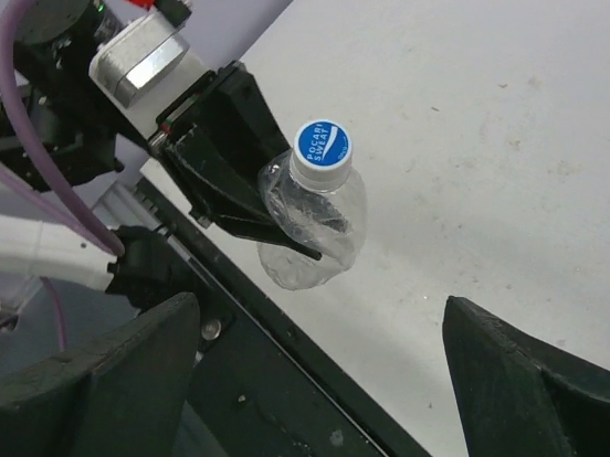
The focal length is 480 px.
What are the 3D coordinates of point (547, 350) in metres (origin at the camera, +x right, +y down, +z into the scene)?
(0.049, 0.025, 0.094)

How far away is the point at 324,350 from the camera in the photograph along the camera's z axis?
1.913 ft

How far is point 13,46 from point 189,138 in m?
0.13

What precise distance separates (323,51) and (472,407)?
764 mm

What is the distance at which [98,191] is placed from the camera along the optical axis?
0.87 m

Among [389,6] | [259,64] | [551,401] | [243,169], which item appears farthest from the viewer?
[259,64]

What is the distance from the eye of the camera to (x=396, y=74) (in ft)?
2.34

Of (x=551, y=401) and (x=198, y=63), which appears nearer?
(x=551, y=401)

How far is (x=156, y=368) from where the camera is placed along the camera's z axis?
112 millimetres

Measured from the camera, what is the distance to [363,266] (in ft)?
2.00

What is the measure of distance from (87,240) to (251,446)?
30.9 cm

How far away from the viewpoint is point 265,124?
1.018 feet

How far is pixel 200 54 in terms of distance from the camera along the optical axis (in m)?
0.86

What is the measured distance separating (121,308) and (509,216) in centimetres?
57.4

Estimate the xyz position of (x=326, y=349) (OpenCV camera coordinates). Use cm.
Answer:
(2.7, 14.8, 58.3)

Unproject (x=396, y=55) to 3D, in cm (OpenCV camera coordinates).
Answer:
(14.0, -26.3, 72.9)

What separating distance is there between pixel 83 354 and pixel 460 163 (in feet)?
1.91

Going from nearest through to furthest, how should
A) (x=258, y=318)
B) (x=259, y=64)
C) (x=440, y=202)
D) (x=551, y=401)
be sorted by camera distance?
(x=551, y=401) < (x=440, y=202) < (x=258, y=318) < (x=259, y=64)

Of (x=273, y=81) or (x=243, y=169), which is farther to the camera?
(x=273, y=81)

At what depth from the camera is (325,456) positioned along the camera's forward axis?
529 millimetres

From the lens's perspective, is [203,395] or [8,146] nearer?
[8,146]

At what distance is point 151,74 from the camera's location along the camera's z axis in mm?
243

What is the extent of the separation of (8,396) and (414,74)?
0.71 m
